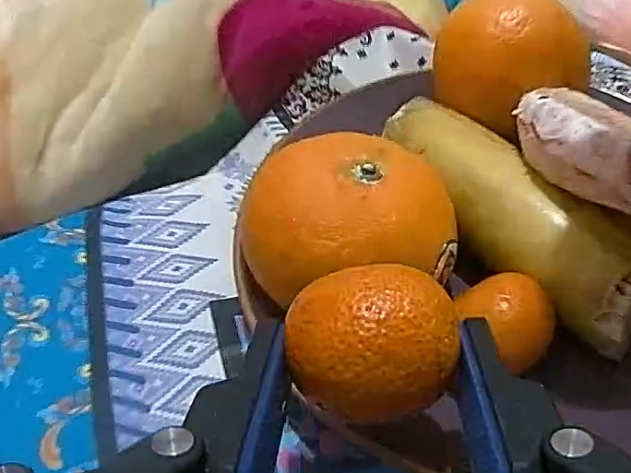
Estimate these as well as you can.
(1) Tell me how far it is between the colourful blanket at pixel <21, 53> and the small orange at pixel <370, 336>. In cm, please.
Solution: Approximately 39.1cm
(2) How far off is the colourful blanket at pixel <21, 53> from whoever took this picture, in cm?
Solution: Approximately 35.8cm
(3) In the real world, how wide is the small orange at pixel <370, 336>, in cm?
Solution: Approximately 3.4cm
